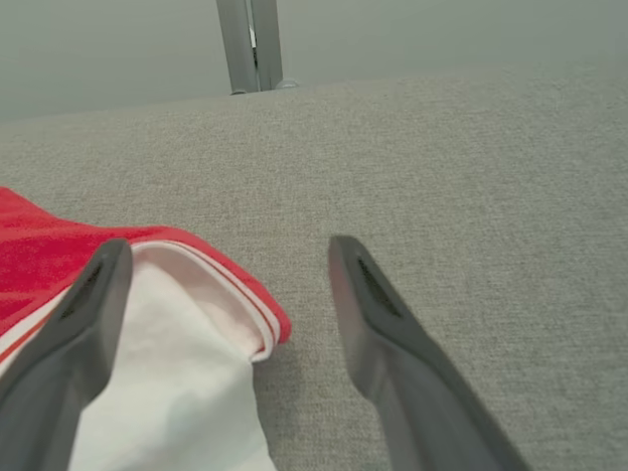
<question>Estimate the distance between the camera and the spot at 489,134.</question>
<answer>30.0 cm</answer>
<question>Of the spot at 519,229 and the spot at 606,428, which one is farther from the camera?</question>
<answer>The spot at 519,229</answer>
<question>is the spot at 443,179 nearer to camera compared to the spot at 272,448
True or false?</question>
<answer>False</answer>
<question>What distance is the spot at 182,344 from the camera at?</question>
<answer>15.2 cm</answer>
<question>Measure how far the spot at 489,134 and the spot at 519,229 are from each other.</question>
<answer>8.4 cm</answer>
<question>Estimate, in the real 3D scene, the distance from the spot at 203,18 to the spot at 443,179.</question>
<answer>47.2 cm</answer>
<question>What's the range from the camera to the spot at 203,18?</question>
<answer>61.0 cm</answer>
